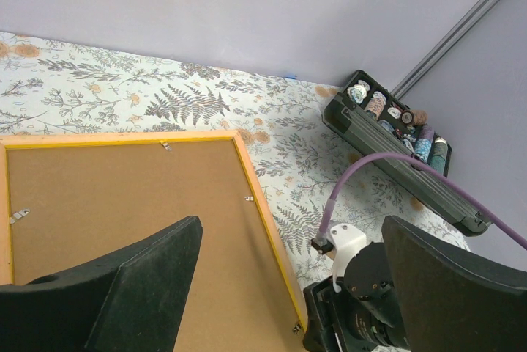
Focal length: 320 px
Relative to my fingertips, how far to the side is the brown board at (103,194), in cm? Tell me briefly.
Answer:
Approximately 26.1 centimetres to the left.
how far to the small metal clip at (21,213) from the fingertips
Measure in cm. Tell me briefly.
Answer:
Around 39.3 centimetres, I'd say.
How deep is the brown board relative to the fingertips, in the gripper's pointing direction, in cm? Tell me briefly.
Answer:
Around 17.4 centimetres forward.
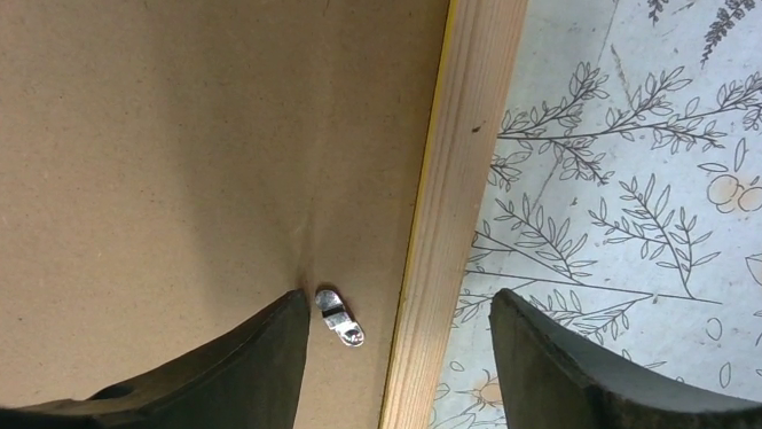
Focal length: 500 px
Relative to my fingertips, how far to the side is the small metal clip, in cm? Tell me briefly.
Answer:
Approximately 1.9 centimetres to the left.
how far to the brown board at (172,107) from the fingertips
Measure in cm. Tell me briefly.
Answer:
Around 8.1 centimetres, I'd say.
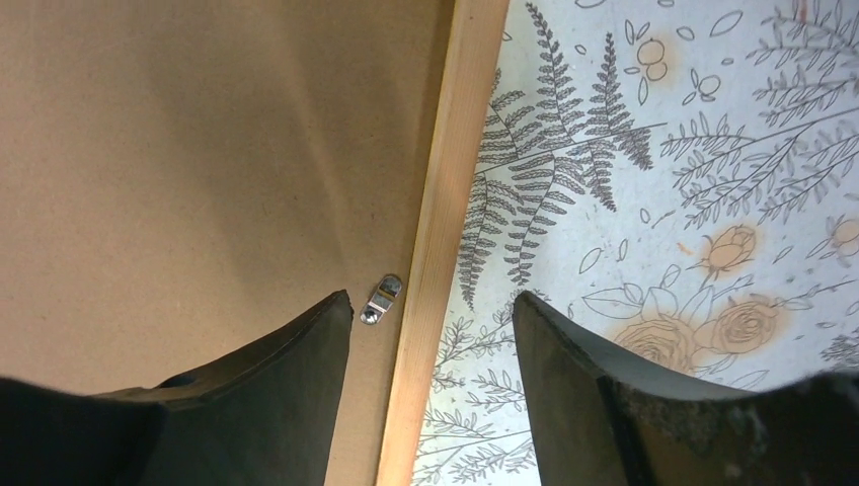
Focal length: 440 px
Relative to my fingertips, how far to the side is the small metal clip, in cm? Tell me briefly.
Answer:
Approximately 1.6 centimetres to the left.
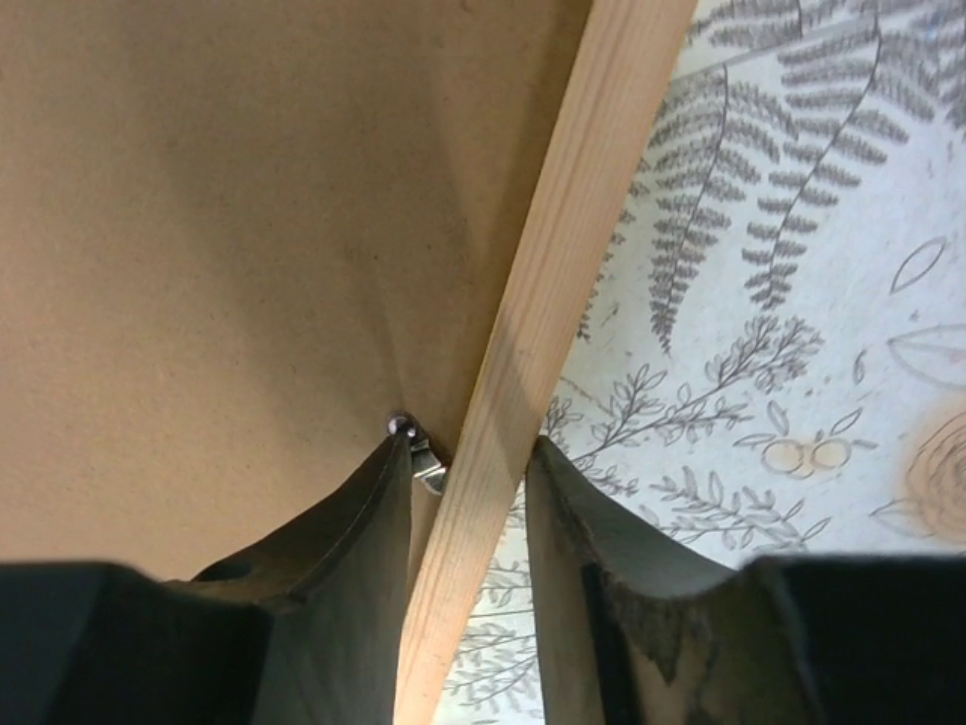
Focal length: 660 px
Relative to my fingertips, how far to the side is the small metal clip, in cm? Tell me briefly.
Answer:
Approximately 0.9 centimetres to the left.
